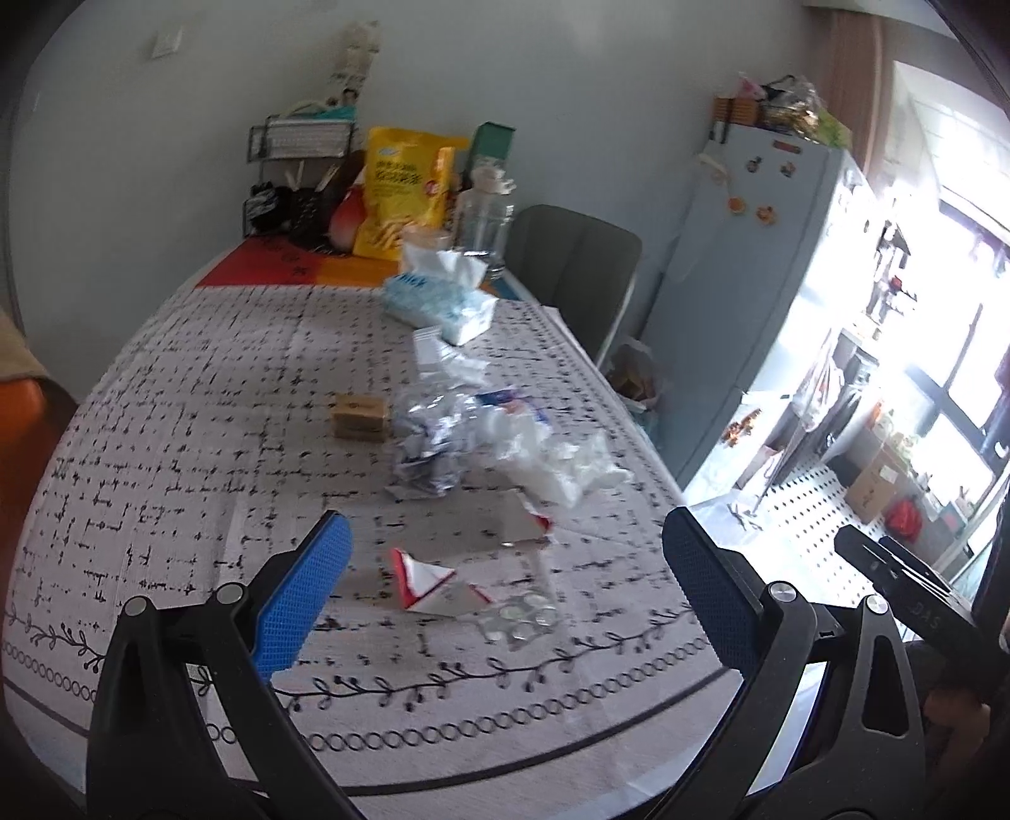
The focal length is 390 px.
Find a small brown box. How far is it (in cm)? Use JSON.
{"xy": [360, 417], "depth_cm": 31.0}
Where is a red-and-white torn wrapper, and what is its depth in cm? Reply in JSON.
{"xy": [430, 584], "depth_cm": 23.4}
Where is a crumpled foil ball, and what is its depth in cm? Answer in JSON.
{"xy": [427, 442], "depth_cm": 26.7}
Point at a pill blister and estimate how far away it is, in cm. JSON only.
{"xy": [521, 622], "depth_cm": 20.3}
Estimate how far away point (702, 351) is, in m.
1.188
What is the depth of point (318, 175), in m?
0.719
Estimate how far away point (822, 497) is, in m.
1.713
